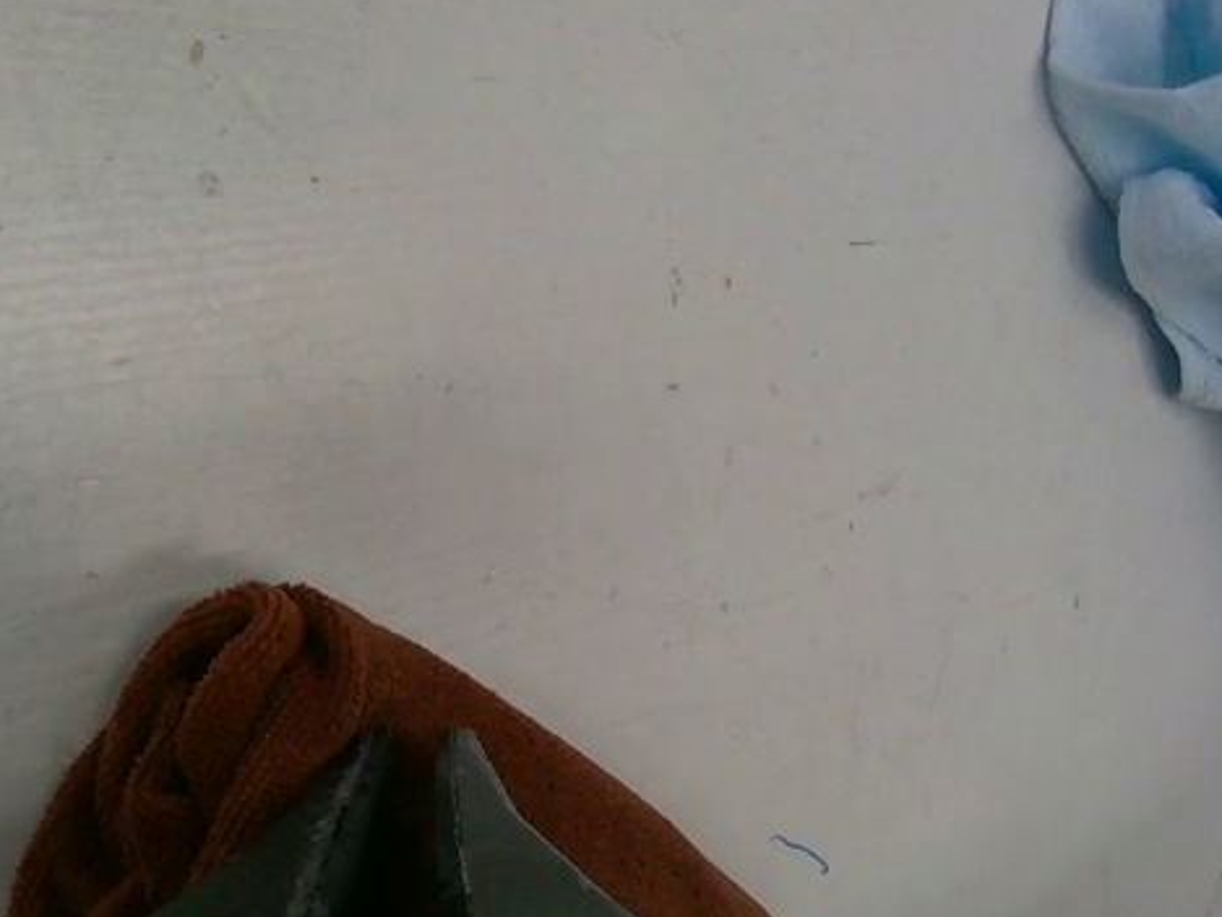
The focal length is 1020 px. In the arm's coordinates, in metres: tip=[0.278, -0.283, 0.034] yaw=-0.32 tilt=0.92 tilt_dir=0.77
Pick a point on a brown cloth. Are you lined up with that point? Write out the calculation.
Brown cloth: pixel (264, 681)
Where the gripper would land if lowered straight down: (414, 746)
Gap right in the image ≈ -0.022 m
Gap up in the image ≈ 0.012 m
Image right, in the arm's axes = (cos(yaw), sin(yaw)) = (cos(-0.32), sin(-0.32)) = (0.949, -0.315)
Image up, in the arm's axes = (-sin(yaw), cos(yaw)) = (0.315, 0.949)
Move = gap right × image right + gap up × image up = -0.022 × (0.949, -0.315) + 0.012 × (0.315, 0.949) = (-0.017, 0.018) m
New position = tip + move = (0.278, -0.283) + (-0.017, 0.018) = (0.261, -0.265) m
Length of the move = √((-0.017)² + 0.018²) = 0.025 m
Lined up (within 0.02 m)? 0.025 ≥ 0.02, so no
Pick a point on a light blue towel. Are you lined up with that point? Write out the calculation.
Light blue towel: pixel (1168, 37)
Where the gripper would land if lowered straight down: (414, 746)
Gap right in the image ≈ 0.256 m
Gap up in the image ≈ 0.172 m
Image right, in the arm's axes = (cos(yaw), sin(yaw)) = (cos(-0.32), sin(-0.32)) = (0.949, -0.315)
Image up, in the arm's axes = (-sin(yaw), cos(yaw)) = (0.315, 0.949)
Move = gap right × image right + gap up × image up = 0.256 × (0.949, -0.315) + 0.172 × (0.315, 0.949) = (0.297, 0.083) m
New position = tip + move = (0.278, -0.283) + (0.297, 0.083) = (0.575, -0.200) m
Length of the move = √(0.297² + 0.083²) = 0.308 m
Lined up (within 0.02 m)? 0.308 ≥ 0.02, so no
